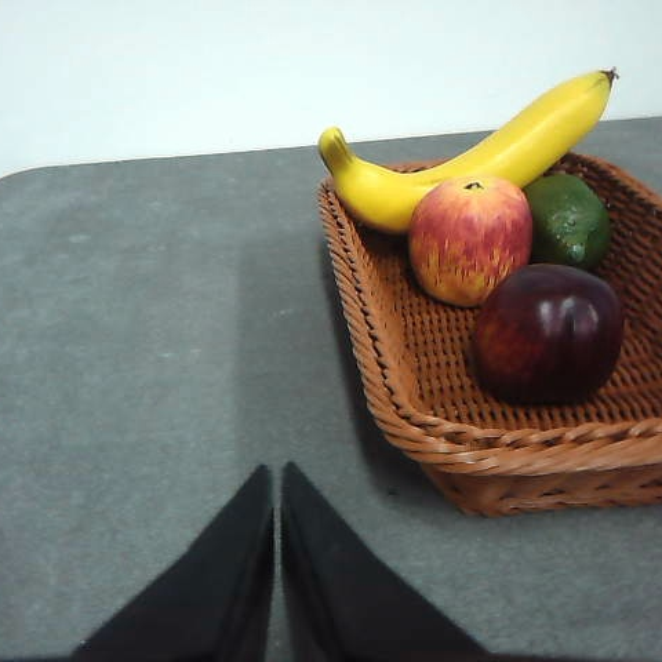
Relative to the glossy dark maroon plum, is the long yellow banana farther from or closer to the camera? Answer: farther
left or right: which way does the small green fruit at pixel <571, 219> go to reach the red-and-yellow apple? Answer: left
Is the glossy dark maroon plum positioned to the left of the end effector? Answer: no
